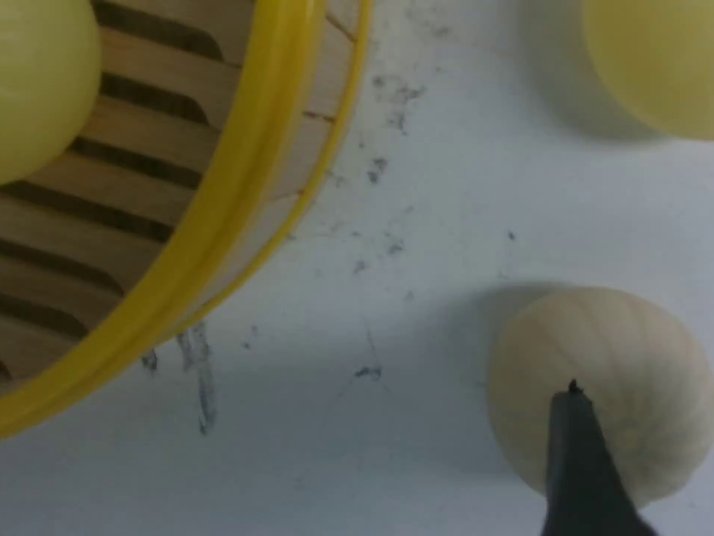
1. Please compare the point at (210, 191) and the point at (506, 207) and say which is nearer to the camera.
The point at (210, 191) is nearer the lens.
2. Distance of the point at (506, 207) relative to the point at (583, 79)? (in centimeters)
About 3.5 centimetres.
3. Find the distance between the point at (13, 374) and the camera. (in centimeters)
About 16.6 centimetres.
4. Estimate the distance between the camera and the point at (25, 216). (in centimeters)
Roughly 15.8 centimetres.
